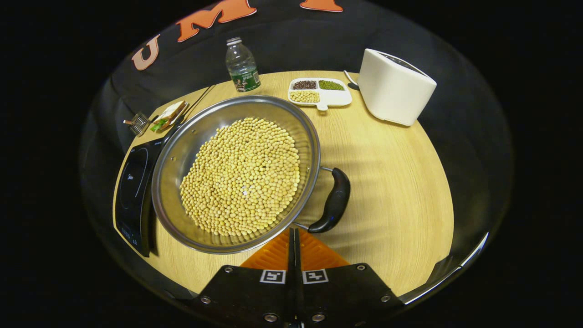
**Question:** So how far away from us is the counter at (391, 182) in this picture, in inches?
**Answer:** About 8.0 inches.

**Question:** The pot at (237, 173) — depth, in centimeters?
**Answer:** About 21.3 centimeters.

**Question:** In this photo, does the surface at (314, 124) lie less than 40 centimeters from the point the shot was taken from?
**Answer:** Yep.

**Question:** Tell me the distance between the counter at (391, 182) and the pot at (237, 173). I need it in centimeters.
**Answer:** About 25.3 centimeters.

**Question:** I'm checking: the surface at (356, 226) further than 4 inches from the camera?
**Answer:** Yep.

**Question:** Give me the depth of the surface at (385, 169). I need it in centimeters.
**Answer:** About 21.6 centimeters.

